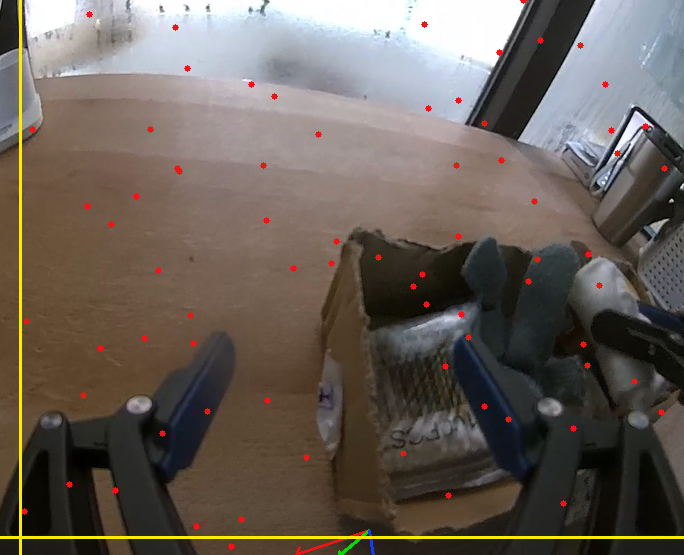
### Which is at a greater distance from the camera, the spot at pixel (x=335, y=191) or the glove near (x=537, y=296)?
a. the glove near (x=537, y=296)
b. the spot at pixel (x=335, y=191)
b

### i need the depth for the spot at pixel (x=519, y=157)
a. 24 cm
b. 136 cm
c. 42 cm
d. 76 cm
c

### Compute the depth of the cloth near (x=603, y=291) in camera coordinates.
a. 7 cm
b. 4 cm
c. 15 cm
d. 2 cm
c

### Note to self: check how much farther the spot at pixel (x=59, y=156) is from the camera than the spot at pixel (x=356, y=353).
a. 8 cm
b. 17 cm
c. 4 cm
a

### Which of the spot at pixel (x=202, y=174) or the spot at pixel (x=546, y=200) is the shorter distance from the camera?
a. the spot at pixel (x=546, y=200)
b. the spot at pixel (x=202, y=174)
b

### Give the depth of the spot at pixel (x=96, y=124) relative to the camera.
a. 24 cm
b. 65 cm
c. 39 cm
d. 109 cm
a

